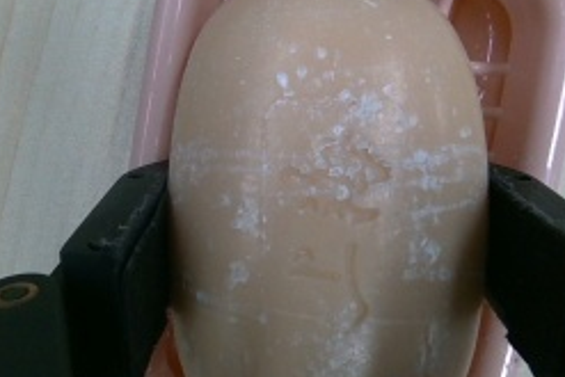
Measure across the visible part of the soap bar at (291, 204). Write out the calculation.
Real size: about 5.1 cm
Endpoints: (172, 204), (486, 204)
Size in pixels = 486 - 172 = 314 px
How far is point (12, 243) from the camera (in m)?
0.14
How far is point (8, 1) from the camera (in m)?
0.13
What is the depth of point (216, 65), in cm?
7.8
